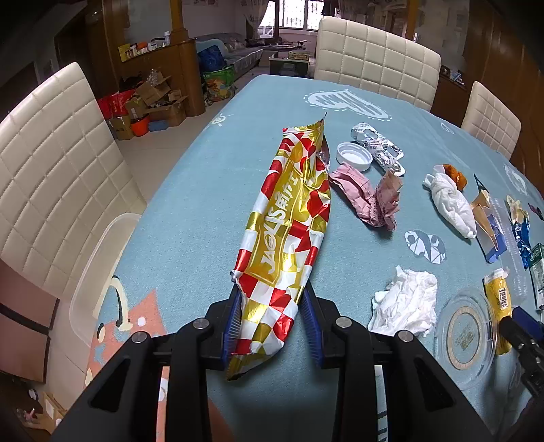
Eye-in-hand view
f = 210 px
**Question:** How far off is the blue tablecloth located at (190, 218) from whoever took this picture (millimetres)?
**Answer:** 165 mm

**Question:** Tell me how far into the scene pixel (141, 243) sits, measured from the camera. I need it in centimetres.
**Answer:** 15 cm

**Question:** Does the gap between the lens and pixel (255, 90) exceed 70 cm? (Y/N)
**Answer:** N

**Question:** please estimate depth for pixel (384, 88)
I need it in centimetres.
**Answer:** 46 cm

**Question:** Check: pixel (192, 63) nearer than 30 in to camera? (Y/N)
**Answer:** N

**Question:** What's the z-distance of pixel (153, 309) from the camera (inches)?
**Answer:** 5 in

